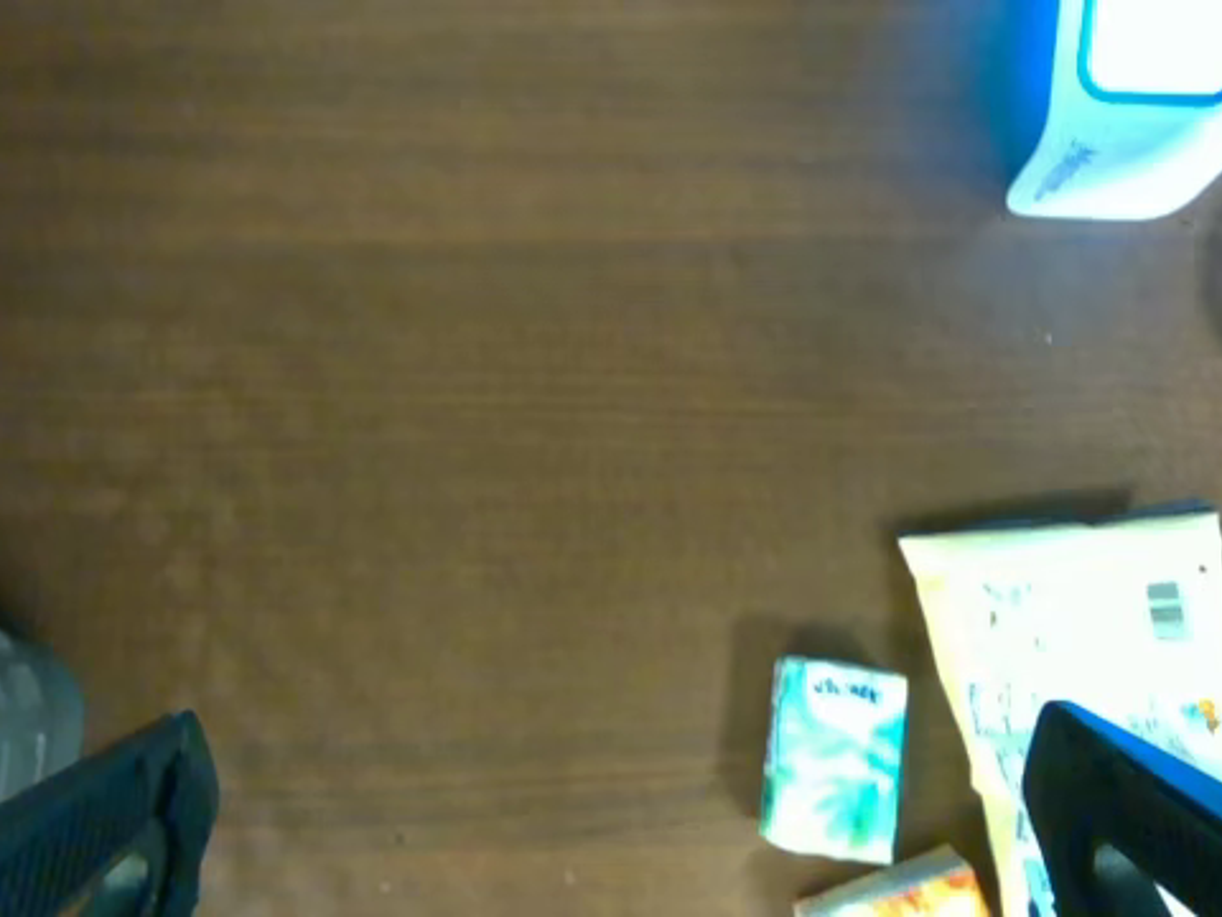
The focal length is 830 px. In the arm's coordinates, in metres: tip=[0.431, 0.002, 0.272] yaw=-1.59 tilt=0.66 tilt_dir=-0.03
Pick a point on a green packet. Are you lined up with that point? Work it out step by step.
Green packet: pixel (831, 801)
Spot straight below the gripper: (616, 662)
Offset right in the image ≈ 0.089 m
Offset up in the image ≈ -0.054 m
Image right, in the arm's axes = (cos(yaw), sin(yaw)) = (cos(-1.59), sin(-1.59)) = (-0.019, -1.000)
Image up, in the arm's axes = (-sin(yaw), cos(yaw)) = (1.000, -0.019)
Move = offset right × image right + offset up × image up = 0.089 × (-0.019, -1.000) + (-0.054) × (1.000, -0.019) = (-0.056, -0.088) m
Target = tip + move = (0.431, 0.002) + (-0.056, -0.088) = (0.375, -0.086) m
Distance to move = √((-0.056)² + (-0.088)²) = 0.104 m
Lined up (within 0.02 m)? 0.104 ≥ 0.02, so no
